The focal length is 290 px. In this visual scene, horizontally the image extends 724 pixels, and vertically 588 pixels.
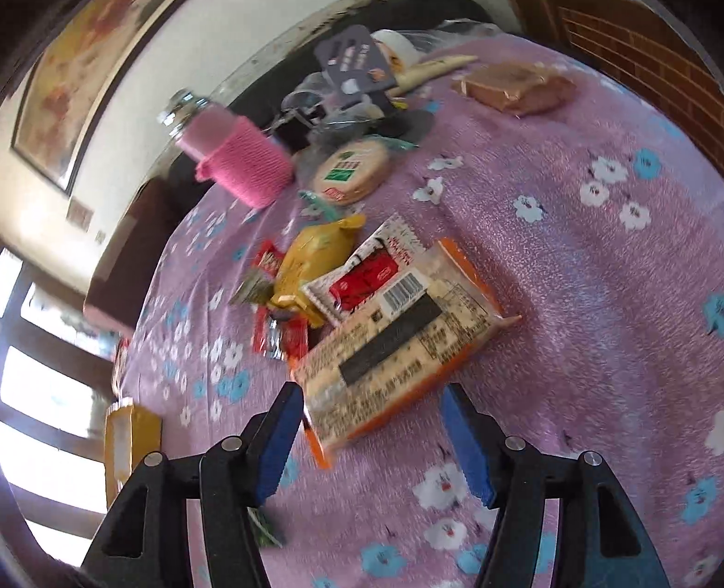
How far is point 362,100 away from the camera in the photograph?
0.263 metres

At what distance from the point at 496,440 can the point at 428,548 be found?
0.075m

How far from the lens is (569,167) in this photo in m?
0.127

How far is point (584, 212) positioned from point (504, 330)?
81 millimetres

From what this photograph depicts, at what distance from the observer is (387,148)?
0.226 meters

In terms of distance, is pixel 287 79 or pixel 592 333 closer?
pixel 592 333

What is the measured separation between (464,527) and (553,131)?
0.240m

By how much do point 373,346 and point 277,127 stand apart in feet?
1.106

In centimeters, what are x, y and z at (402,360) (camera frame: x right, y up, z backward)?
(1.8, -2.9, -12.2)

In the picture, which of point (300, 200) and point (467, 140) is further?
point (300, 200)

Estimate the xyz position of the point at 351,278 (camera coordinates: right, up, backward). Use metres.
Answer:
(-0.006, 0.009, -0.168)

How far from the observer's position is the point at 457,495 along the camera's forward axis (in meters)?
0.097

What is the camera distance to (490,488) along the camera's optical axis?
5.7 centimetres

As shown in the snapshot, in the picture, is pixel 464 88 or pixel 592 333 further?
pixel 464 88

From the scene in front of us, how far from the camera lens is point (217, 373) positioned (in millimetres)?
230

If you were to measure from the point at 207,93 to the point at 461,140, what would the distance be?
1.639m

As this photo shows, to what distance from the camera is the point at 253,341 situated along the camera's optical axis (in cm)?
21.6

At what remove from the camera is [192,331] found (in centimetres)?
28.6

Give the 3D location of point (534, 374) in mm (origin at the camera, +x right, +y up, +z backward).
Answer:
(73, -33, -102)

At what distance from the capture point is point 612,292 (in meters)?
0.092

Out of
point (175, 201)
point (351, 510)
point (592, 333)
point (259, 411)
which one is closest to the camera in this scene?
point (592, 333)

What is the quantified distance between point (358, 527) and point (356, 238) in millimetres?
181

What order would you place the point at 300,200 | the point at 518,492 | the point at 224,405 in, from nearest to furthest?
1. the point at 518,492
2. the point at 224,405
3. the point at 300,200
